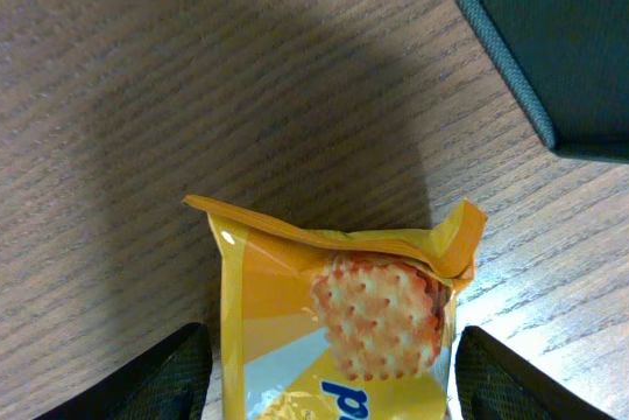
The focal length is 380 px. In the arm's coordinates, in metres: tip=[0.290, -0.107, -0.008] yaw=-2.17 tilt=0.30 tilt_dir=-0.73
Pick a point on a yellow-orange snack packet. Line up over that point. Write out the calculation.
Yellow-orange snack packet: at (340, 298)
Where the gripper would land: (327, 344)
Error right in the image ≈ 0.002 m
Error up in the image ≈ 0.020 m
Image right, in the arm's axes = (cos(yaw), sin(yaw)) = (cos(-2.17), sin(-2.17)) = (-0.564, -0.826)
Image up, in the arm's axes = (-sin(yaw), cos(yaw)) = (0.826, -0.564)
Move = error right × image right + error up × image up = 0.002 × (-0.564, -0.826) + 0.020 × (0.826, -0.564) = (0.015, -0.013) m
New position = tip + move = (0.290, -0.107) + (0.015, -0.013) = (0.305, -0.120) m
Length of the move = √(0.015² + (-0.013)²) = 0.01985 m
Lined up before moving (within 0.02 m)? 0.01985 < 0.02, so yes
